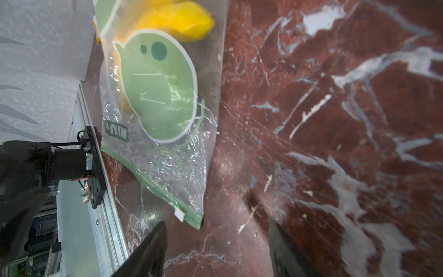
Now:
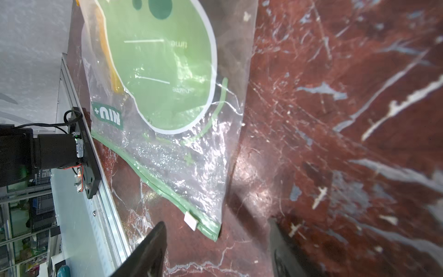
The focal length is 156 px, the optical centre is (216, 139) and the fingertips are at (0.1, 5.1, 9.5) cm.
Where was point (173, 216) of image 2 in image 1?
[167, 214]
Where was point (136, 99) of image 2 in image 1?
[140, 117]
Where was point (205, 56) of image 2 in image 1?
[189, 84]
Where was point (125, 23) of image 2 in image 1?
[134, 62]
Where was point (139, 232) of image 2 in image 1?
[137, 234]
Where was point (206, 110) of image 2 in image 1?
[191, 123]
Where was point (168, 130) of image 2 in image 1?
[164, 140]
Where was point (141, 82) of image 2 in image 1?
[144, 103]
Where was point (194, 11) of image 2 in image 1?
[181, 55]
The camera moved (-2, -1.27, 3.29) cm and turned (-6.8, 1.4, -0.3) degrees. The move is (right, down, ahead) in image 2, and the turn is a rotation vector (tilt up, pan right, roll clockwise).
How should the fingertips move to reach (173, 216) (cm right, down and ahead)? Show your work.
Same point in image 1: (167, 214)
Lens distortion: small
With the camera's turn undone = (167, 214) rotated by (6.8, -1.4, 0.3) degrees = (165, 193)
Parallax in y = 193 - 216 = -23 px
Pixels from centre = 193 - 139 = 54 px
Depth = (focal length · move down - pixels from centre · move ahead) / parallax = (156 · (-1.27) - 54 · 3.29) / (-23) = (-198.12 - 177.66) / (-23) = -375.78 / (-23) = 16.3 cm
Right of the camera ≈ -4.5 cm
Down from the camera ≈ 7.4 cm
From the fingertips = (right, down, depth) - fingertips = (-4.5, 7.4, 16.3) - (0.1, 5.1, 9.5) = (-4.6, 2.3, 6.8) cm
Between the fingers? no
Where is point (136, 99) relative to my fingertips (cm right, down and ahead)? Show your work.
Same point in image 1: (140, 117)
Lens distortion: small
With the camera's turn undone = (140, 117) rotated by (6.8, -1.4, 0.3) degrees = (133, 97)
Parallax in x = 133 - 136 = -3 px, too small to triangulate
Depth ≈ 14.7 cm
Right of the camera ≈ -7.5 cm
Down from the camera ≈ -3.5 cm
From the fingertips = (right, down, depth) - fingertips = (-7.5, -3.5, 14.7) - (0.1, 5.1, 9.5) = (-7.6, -8.6, 5.2) cm
Between the fingers? no
